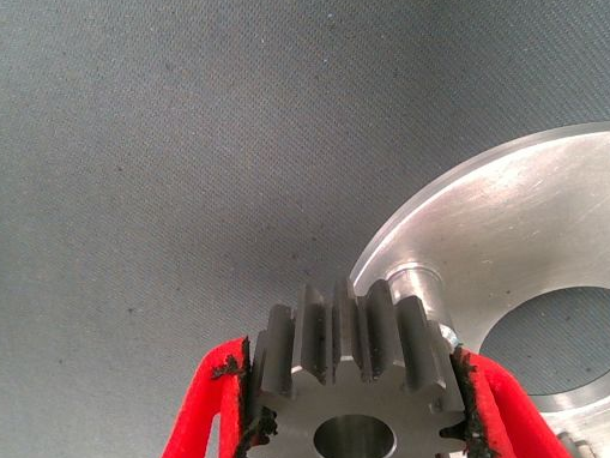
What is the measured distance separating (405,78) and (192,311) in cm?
9.6

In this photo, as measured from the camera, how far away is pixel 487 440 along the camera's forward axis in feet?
0.231

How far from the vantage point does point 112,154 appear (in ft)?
0.422

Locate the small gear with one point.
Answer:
[355,416]

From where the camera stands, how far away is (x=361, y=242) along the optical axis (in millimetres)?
137

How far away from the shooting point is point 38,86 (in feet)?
0.399

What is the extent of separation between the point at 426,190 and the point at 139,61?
3.16 inches

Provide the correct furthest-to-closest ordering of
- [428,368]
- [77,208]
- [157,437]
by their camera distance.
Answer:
[157,437], [77,208], [428,368]

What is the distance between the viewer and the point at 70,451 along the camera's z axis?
19.1 cm

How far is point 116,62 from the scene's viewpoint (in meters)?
0.118

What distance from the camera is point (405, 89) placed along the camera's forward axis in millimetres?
117

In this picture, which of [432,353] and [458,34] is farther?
[458,34]

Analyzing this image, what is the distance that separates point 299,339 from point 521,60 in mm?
85

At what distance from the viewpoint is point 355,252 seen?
138 millimetres

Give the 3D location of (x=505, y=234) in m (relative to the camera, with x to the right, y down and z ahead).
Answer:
(0.053, 0.001, 0.124)

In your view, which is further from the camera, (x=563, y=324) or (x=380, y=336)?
(x=563, y=324)

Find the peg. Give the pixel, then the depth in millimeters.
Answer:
(415,281), 124 millimeters

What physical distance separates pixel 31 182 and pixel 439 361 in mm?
121

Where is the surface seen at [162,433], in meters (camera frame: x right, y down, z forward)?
(-0.057, 0.081, 0.182)
